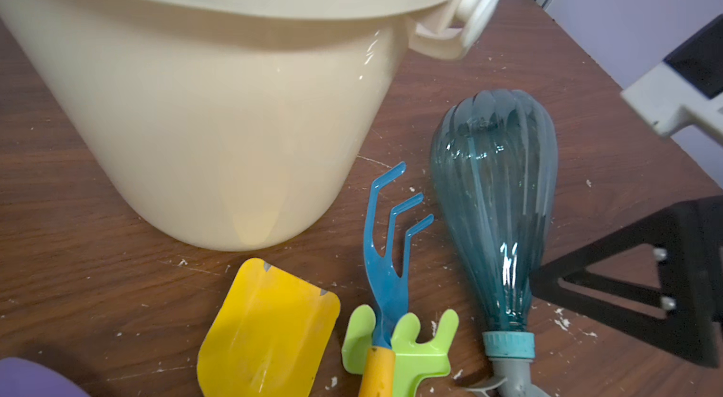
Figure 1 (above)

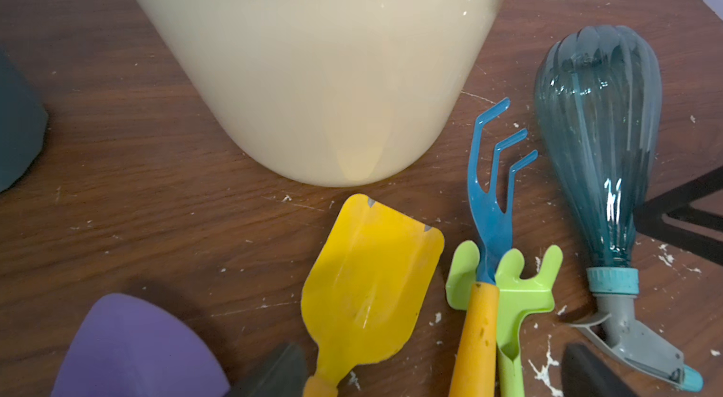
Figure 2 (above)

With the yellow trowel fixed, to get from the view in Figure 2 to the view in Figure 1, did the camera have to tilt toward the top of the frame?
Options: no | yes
yes
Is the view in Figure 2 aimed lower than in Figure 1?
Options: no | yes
yes
